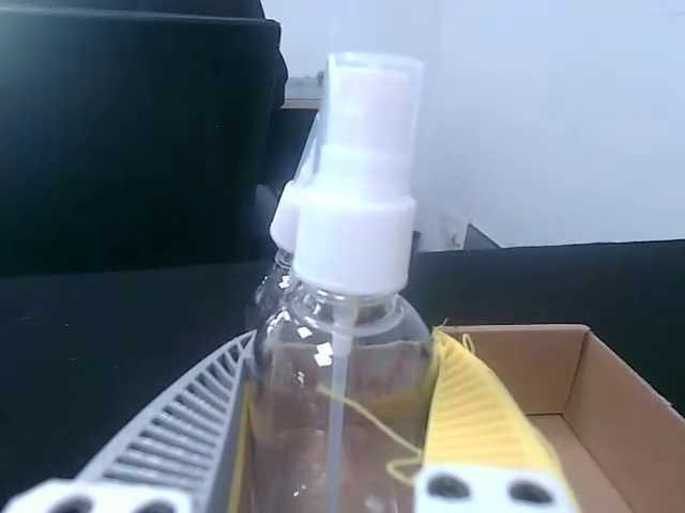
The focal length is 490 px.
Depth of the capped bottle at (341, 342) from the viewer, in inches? Close to 3.8 inches.
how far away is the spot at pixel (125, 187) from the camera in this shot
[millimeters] 505 millimeters, roughly.
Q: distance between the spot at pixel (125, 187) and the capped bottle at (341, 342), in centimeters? I get 46.7 centimeters.
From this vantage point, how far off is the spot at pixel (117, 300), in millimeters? It's 340 millimeters away.
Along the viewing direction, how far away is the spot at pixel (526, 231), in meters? I'd estimate 1.108 meters.
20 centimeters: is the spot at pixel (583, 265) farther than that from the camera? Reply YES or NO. YES
